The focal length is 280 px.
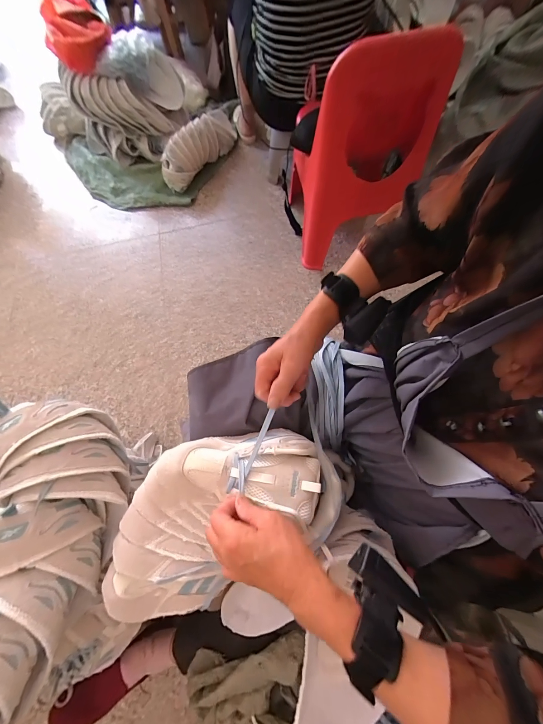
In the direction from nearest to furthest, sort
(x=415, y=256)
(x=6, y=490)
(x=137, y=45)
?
(x=415, y=256)
(x=6, y=490)
(x=137, y=45)

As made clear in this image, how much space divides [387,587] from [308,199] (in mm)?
1021

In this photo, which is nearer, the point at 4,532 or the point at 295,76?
the point at 4,532

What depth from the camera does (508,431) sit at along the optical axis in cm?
22.6

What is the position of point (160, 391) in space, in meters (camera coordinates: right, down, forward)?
(-0.363, 0.100, 0.907)

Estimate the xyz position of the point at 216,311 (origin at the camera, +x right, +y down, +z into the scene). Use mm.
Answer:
(-201, -182, 1021)

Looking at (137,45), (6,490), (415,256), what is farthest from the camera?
(137,45)

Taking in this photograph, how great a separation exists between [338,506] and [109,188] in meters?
1.608

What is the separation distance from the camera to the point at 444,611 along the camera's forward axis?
0.440 metres

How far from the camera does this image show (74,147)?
4.585 feet

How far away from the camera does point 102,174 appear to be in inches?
52.28

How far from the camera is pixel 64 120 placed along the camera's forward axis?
1.423 m

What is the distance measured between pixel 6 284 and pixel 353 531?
5.046 feet

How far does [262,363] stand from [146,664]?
71.9 centimetres

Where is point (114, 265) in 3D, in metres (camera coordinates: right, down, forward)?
(-0.640, -0.392, 1.139)

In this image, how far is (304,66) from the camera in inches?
34.85

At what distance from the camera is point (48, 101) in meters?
1.453

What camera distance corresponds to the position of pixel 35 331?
1038 millimetres

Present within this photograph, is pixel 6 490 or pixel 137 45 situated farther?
pixel 137 45

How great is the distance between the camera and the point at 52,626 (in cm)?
34.0

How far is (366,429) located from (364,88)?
0.757 m

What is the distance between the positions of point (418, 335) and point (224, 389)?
0.908ft
